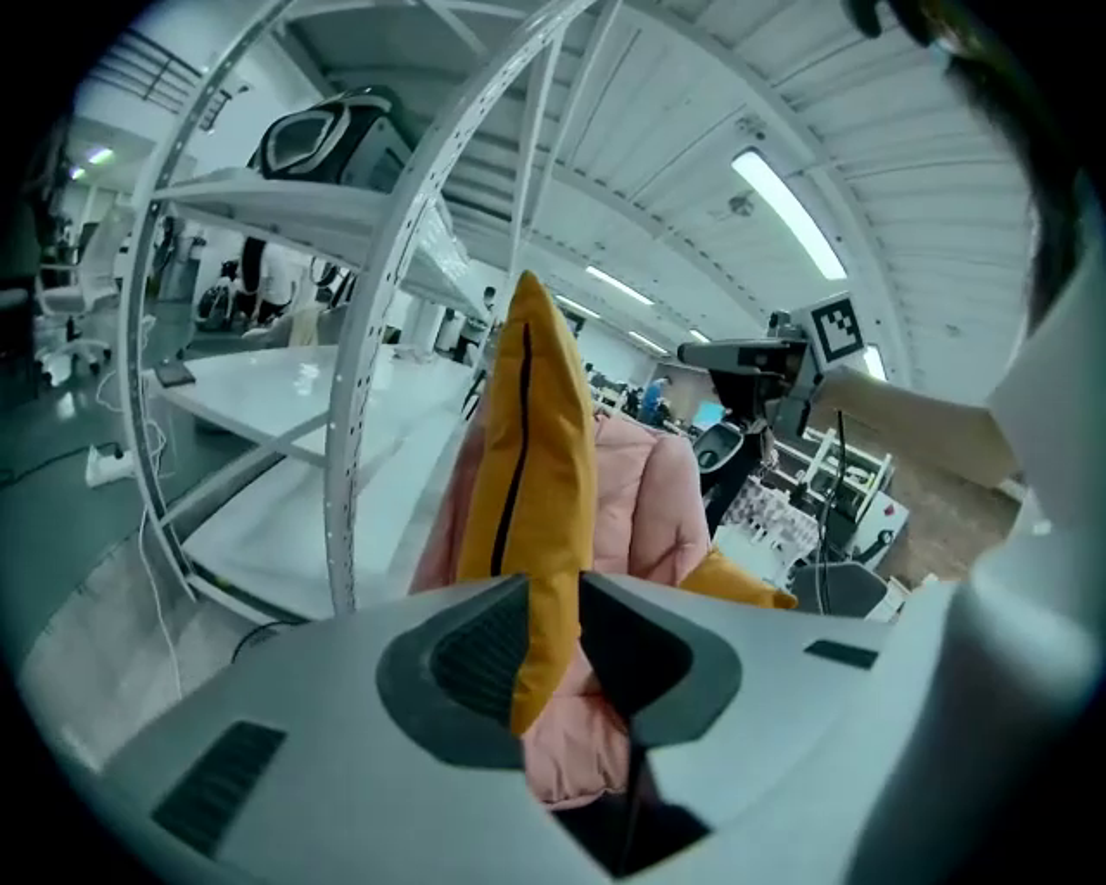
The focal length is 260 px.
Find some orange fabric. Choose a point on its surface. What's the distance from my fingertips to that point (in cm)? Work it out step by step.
Where the fingertips would meet: at (571, 564), depth: about 11.0 cm
Orange fabric: at (531, 514), depth: about 23.7 cm
Ahead = object depth - fingertip depth = 23.7 - 11.0 = 12.7 cm
Right of the fingertips: about -2.8 cm
Down from the fingertips: about 1.1 cm
Total distance = sqrt(ahead^2 + right^2 + down^2) = sqrt(12.7^2 + (-2.8)^2 + 1.1^2) = 13.1 cm
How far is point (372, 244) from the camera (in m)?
0.194
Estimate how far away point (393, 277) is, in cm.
22.9
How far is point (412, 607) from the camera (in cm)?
7.3
